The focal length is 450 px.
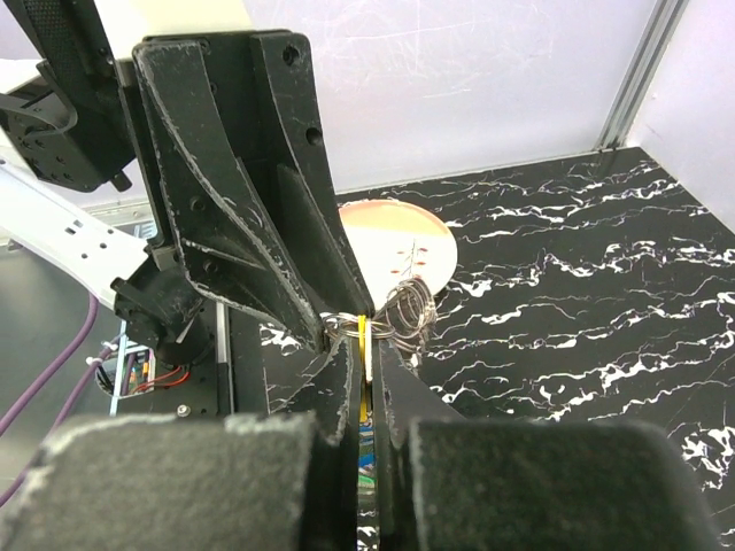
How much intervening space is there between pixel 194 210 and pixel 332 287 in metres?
0.065

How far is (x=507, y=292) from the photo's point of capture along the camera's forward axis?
1.966 feet

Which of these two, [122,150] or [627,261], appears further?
[627,261]

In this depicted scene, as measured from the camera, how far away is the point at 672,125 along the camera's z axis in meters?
0.736

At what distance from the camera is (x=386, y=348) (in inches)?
4.79

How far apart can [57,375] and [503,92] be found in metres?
0.753

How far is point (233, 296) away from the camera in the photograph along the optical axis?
194mm

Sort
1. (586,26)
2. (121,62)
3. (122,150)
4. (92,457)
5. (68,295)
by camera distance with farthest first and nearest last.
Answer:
(586,26) > (68,295) > (122,150) > (121,62) > (92,457)

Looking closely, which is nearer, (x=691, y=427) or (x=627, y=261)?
(x=691, y=427)

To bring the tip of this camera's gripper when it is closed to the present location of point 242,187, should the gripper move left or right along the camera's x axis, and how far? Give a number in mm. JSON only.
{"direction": "left", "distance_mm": 46}

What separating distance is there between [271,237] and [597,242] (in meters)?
0.615

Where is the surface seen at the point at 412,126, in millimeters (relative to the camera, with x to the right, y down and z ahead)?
(68, -255, 746)

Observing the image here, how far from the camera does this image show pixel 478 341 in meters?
0.550

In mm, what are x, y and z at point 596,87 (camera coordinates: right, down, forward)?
(387, -332, 767)

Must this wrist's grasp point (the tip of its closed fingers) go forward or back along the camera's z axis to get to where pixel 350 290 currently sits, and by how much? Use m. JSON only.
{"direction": "forward", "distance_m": 0.028}

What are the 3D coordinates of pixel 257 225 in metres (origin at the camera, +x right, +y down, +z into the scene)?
(-0.042, -0.020, 0.165)

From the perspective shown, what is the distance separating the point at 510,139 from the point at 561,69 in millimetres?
135

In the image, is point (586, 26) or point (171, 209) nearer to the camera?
point (171, 209)

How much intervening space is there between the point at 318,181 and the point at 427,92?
59.0 cm

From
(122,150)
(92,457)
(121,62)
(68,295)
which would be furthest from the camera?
(68,295)

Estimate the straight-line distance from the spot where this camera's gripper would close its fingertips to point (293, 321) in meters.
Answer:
0.035

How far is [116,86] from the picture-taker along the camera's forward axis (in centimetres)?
23.8

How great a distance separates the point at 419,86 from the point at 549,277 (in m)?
0.351

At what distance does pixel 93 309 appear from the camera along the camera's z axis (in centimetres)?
56.8

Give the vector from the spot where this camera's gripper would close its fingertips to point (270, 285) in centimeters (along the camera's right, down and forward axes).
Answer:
(-3.8, -1.7, 2.6)

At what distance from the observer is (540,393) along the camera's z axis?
50.5 centimetres

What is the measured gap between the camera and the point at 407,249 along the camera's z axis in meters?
0.640
